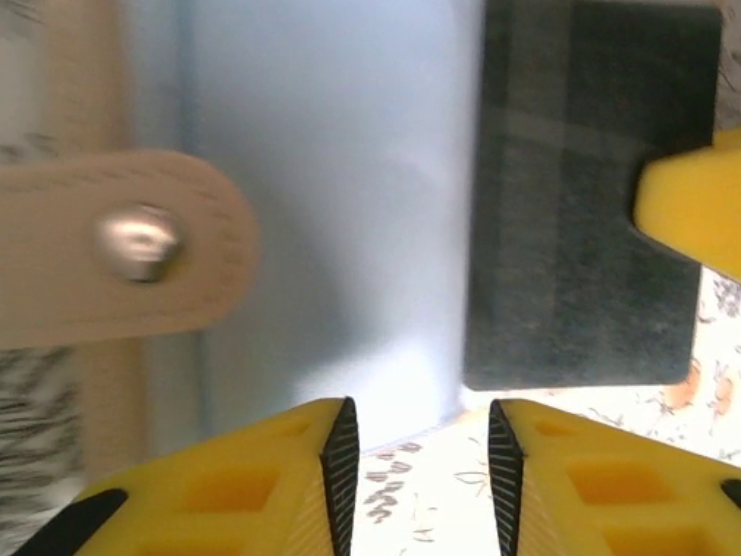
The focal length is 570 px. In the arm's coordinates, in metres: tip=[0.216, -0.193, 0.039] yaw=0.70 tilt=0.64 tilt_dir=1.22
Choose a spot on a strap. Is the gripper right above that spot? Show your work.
Strap: at (31, 273)
Spot straight below the gripper: (351, 368)
Gap right in the image ≈ -0.052 m
Gap up in the image ≈ 0.028 m
Image right, in the arm's axes = (cos(yaw), sin(yaw)) = (cos(0.70), sin(0.70)) = (0.765, 0.644)
Image up, in the arm's axes = (-sin(yaw), cos(yaw)) = (-0.644, 0.765)
Move = gap right × image right + gap up × image up = -0.052 × (0.765, 0.644) + 0.028 × (-0.644, 0.765) = (-0.058, -0.012) m
Target = tip + move = (0.216, -0.193) + (-0.058, -0.012) = (0.158, -0.205) m
Length of the move = √((-0.058)² + (-0.012)²) = 0.059 m
Lined up (within 0.02 m)? 0.059 ≥ 0.02, so no
